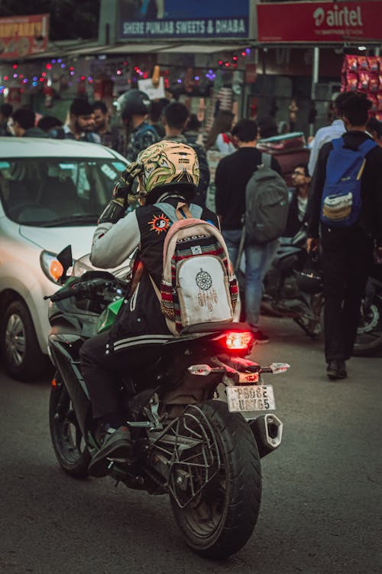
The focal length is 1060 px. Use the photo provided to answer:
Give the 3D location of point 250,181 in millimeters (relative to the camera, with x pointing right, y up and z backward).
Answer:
(536, 945, -9477)

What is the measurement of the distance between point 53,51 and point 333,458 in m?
20.9

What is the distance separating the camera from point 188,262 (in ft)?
15.1

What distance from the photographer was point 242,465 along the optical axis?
14.0ft

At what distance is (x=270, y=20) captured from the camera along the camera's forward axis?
1847 cm

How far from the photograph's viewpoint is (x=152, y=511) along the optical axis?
205 inches

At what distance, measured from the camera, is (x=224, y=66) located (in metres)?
19.7

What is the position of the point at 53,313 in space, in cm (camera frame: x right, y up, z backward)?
(-76, -15, -584)

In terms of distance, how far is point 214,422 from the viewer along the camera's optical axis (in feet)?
14.4

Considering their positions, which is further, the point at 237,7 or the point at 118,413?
the point at 237,7

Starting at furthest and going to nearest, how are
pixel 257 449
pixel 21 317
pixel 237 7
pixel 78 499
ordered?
pixel 237 7, pixel 21 317, pixel 78 499, pixel 257 449

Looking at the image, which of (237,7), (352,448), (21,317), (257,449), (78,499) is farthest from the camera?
(237,7)

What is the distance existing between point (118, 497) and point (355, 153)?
3.53 m

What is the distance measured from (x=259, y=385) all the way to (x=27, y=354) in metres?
3.79

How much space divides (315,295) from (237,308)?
169 inches

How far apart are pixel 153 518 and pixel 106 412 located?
22.3 inches

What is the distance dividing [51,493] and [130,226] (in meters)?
1.55

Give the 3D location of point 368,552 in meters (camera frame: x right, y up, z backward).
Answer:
(0.78, -1.17, -4.67)

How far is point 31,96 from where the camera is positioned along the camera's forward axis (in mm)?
28312

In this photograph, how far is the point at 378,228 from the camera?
25.9 feet

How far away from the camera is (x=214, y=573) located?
173 inches

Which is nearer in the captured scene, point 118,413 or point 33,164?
point 118,413
